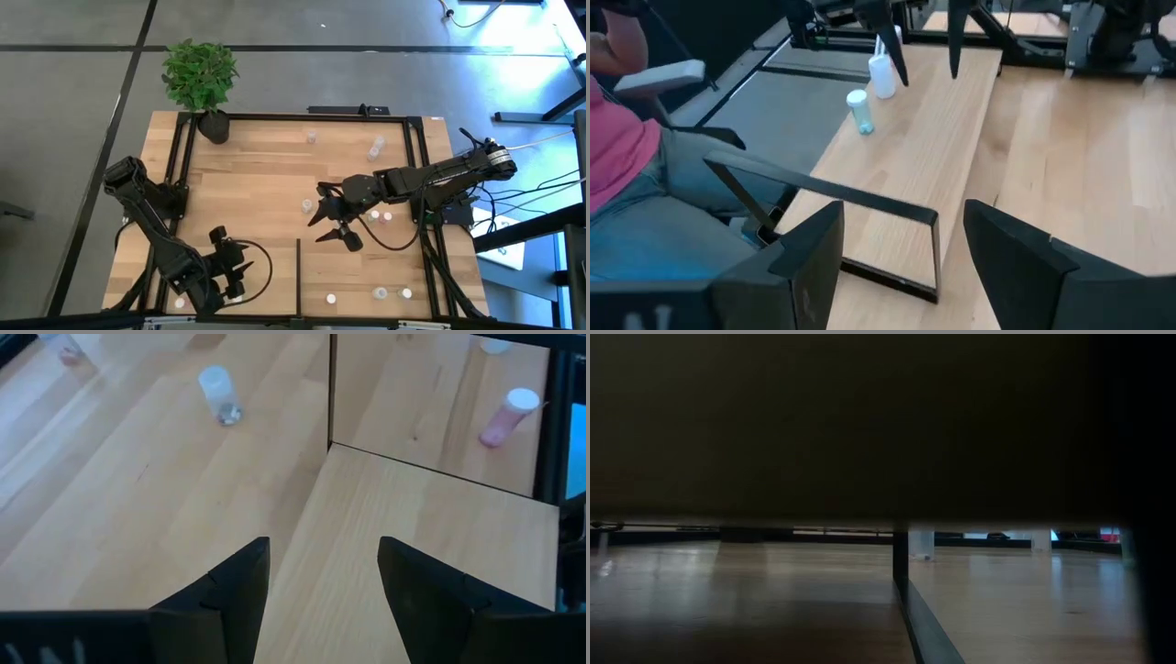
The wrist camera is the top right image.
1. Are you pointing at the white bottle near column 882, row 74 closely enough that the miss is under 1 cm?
No.
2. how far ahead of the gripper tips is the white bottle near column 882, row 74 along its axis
36.6 cm.
